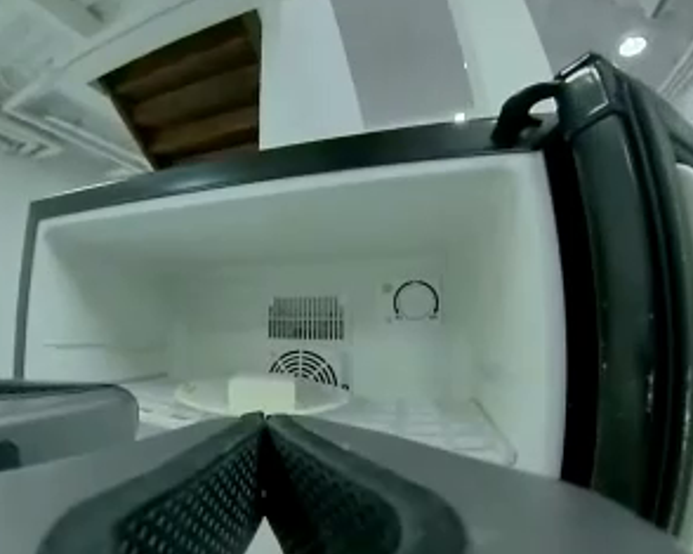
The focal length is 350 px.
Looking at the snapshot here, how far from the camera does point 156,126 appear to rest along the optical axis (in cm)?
294.1

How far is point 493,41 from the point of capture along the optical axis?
1345 millimetres

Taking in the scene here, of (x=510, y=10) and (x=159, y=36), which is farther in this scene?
(x=159, y=36)

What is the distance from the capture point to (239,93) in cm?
267.7

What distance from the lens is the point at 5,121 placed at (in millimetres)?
2301

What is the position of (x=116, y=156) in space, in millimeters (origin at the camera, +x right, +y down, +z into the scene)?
(-2695, -1429, 3521)

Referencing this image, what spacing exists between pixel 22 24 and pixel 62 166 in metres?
2.112

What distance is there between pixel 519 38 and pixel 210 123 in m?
2.560

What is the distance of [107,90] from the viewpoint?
2504 millimetres

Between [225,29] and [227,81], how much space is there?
0.440m

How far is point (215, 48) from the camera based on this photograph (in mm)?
2316

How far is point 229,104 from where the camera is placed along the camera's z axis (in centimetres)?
277.9

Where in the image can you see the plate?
(314, 399)

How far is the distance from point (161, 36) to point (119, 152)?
1.989m

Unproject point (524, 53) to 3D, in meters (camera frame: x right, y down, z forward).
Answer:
(0.781, -0.889, 1.312)

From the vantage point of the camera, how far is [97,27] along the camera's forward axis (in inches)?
76.26
